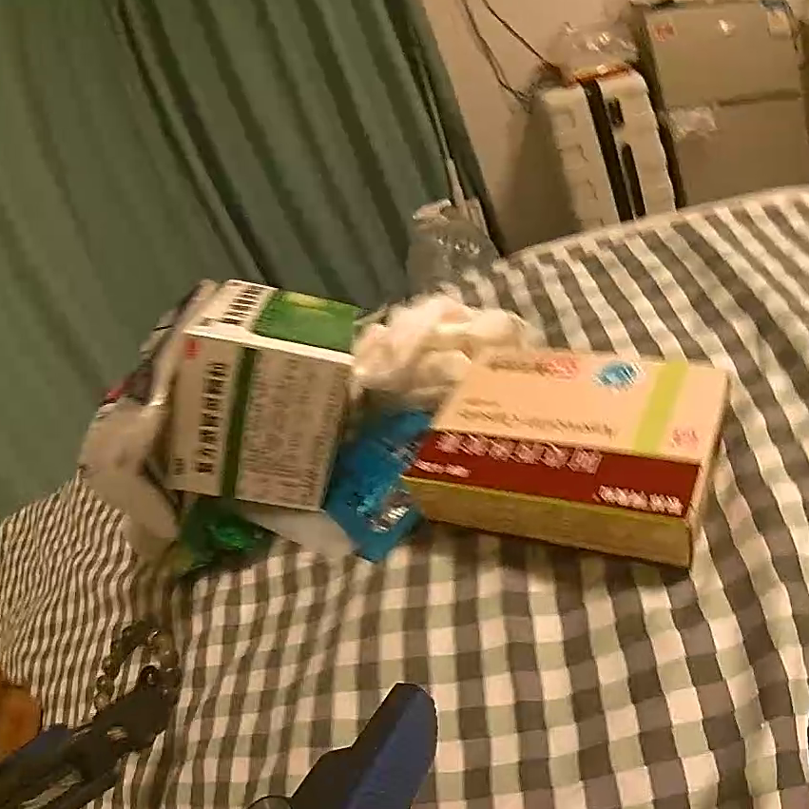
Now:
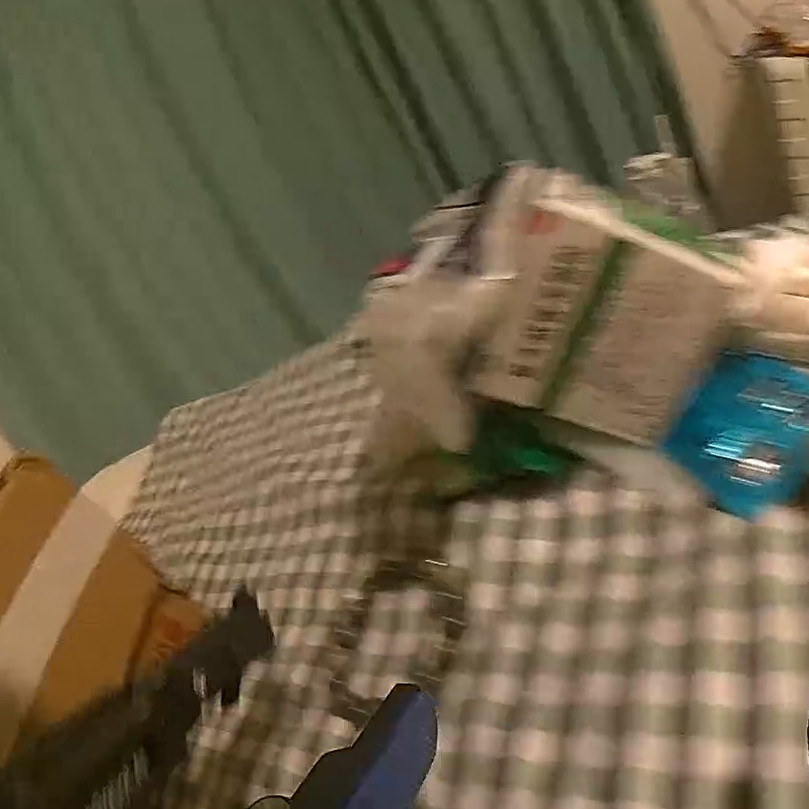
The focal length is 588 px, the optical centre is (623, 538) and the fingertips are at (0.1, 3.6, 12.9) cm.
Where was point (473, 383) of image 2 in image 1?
[174, 483]
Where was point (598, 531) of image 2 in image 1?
[282, 590]
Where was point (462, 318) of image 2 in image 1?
[138, 439]
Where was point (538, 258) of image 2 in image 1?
[196, 376]
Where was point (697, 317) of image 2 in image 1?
[321, 398]
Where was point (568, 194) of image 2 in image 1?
[226, 311]
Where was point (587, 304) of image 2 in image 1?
[235, 406]
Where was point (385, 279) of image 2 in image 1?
[104, 408]
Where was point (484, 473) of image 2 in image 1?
[201, 553]
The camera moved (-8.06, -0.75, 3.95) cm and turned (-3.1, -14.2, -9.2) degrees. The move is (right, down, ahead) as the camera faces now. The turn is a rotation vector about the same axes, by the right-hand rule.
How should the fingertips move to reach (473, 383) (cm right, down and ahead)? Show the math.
Match in image 1: (174, 483)
Lens distortion: too large to triangulate
Estimated depth: about 18.9 cm
Right of the camera: about -5.1 cm
Down from the camera: about -5.2 cm
From the fingertips = (right, down, depth) - fingertips = (-5.1, -5.2, 18.9) - (0.1, 3.6, 12.9) = (-5.2, -8.8, 6.0) cm
If I closed now, would that point be between the fingertips? no
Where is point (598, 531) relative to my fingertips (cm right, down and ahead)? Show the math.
Match in image 1: (282, 590)
Lens distortion: too large to triangulate
Estimated depth: about 21.7 cm
Right of the camera = (x - centre x) * depth / focal length = (598 - 623) * 21.7 / 588 = -0.9 cm
Down from the camera = (y - centre y) * depth / focal length = (531 - 538) * 21.7 / 588 = -0.3 cm
From the fingertips = (right, down, depth) - fingertips = (-0.9, -0.3, 21.7) - (0.1, 3.6, 12.9) = (-1.0, -3.9, 8.8) cm
If I closed now, would that point be between the fingertips? no
